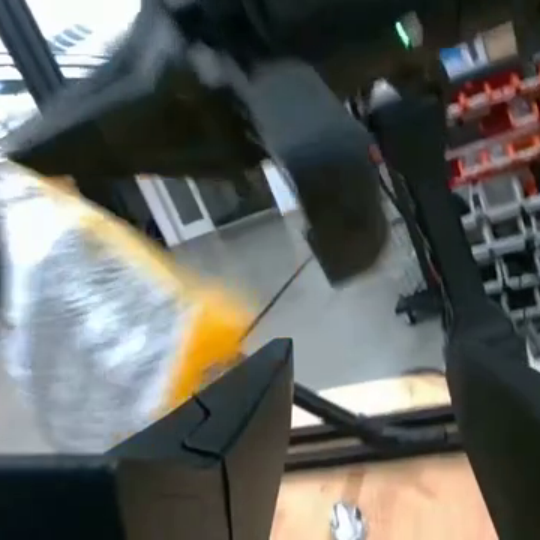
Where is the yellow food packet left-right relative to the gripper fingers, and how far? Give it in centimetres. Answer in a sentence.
The left/right displacement of the yellow food packet relative to the tool tip is 6.8 centimetres to the left.
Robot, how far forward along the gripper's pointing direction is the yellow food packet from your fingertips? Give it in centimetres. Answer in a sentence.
Along where the gripper points, the separation between its tips and the yellow food packet is 3.0 centimetres.
